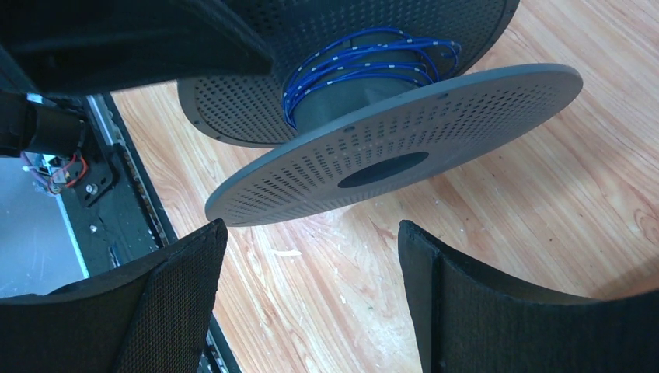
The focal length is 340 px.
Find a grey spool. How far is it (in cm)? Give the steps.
Position in the image: (410, 136)
Endpoints: (206, 212), (578, 75)
Size in the image = √((578 - 206)² + (212 - 75)²) = 396 px
True size ≈ 15.2 cm
Depth = focal length × true size / size in the image = 340 × 15.2 / 396 = 13.1 cm
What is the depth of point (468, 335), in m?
0.076
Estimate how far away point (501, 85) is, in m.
0.106
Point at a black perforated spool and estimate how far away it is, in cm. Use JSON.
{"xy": [231, 104], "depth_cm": 16.4}
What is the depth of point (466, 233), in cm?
26.7
